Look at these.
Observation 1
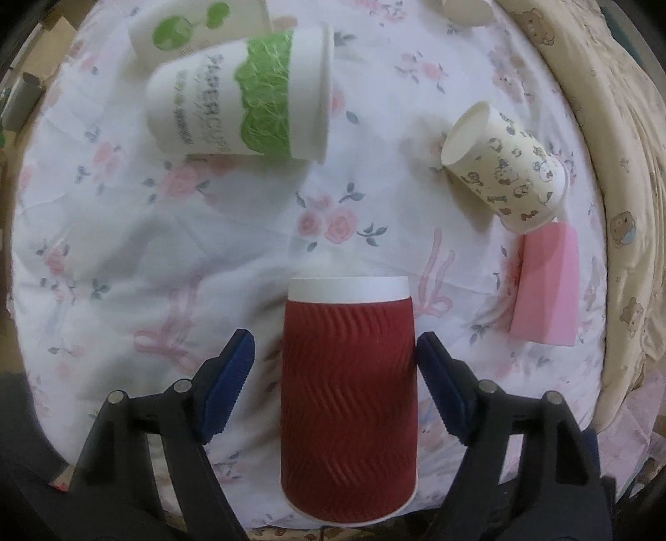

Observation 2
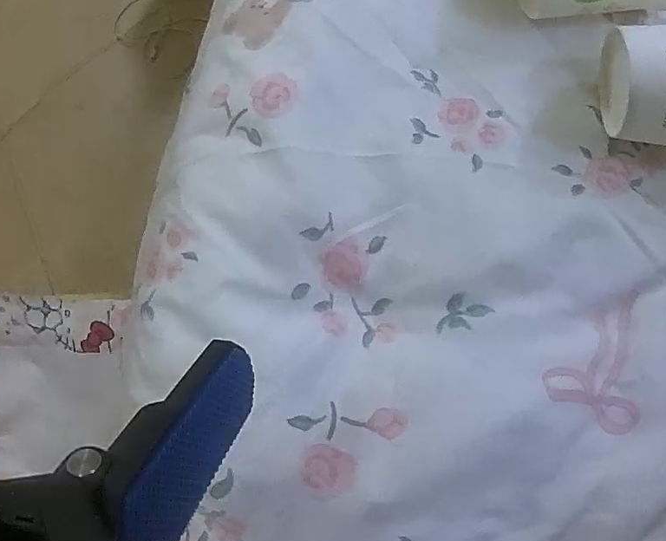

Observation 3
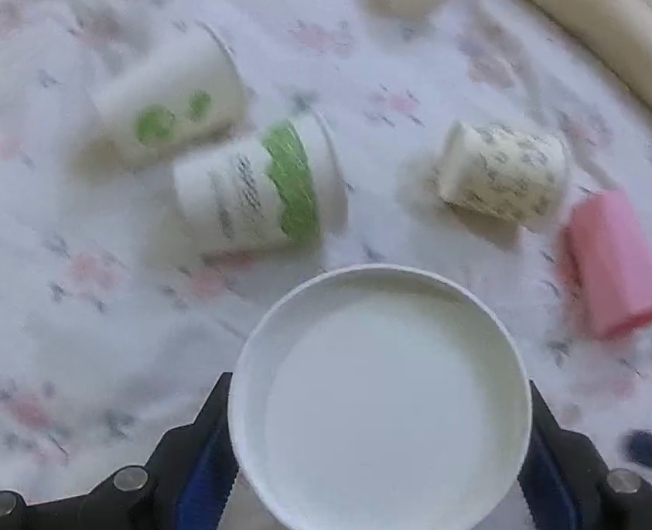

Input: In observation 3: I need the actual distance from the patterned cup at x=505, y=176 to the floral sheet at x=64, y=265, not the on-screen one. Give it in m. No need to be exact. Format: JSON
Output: {"result_m": 0.27}
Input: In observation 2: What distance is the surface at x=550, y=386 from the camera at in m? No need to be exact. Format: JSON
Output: {"result_m": 0.20}
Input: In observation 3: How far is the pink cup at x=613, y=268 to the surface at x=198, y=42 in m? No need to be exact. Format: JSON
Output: {"result_m": 0.30}
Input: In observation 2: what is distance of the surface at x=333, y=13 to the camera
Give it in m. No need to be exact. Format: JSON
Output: {"result_m": 0.23}
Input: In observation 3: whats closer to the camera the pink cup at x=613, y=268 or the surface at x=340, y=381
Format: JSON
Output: {"result": "surface at x=340, y=381"}
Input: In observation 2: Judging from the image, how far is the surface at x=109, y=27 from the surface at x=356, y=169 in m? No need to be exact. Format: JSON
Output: {"result_m": 0.89}
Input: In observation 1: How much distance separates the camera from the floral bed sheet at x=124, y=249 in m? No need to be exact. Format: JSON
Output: {"result_m": 0.12}
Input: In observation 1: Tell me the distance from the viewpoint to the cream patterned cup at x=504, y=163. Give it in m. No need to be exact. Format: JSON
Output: {"result_m": 0.11}
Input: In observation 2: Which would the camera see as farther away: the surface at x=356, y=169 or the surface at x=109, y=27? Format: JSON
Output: {"result": "surface at x=109, y=27"}
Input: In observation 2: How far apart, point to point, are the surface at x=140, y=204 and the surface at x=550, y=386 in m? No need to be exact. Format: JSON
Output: {"result_m": 0.73}
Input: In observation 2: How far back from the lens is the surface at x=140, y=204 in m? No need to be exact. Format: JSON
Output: {"result_m": 0.80}
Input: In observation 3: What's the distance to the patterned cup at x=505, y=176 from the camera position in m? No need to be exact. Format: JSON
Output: {"result_m": 0.27}
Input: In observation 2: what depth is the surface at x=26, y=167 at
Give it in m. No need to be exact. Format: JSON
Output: {"result_m": 0.85}
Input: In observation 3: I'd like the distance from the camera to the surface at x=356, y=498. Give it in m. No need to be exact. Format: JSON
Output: {"result_m": 0.08}
